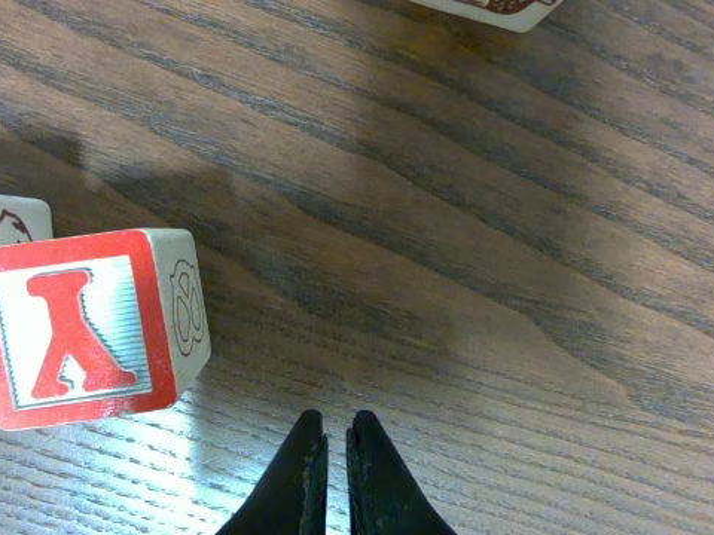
Prompt: Can you tell how far the spot at (278, 394) is from the camera? (Unit: m)
Response: The camera is 0.110 m from the spot at (278, 394).

Prompt: How far is the spot at (342, 217) from where the picture was taken? (Unit: m)
Response: Maybe 0.109 m.

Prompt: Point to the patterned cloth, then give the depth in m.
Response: I can't see the patterned cloth here.

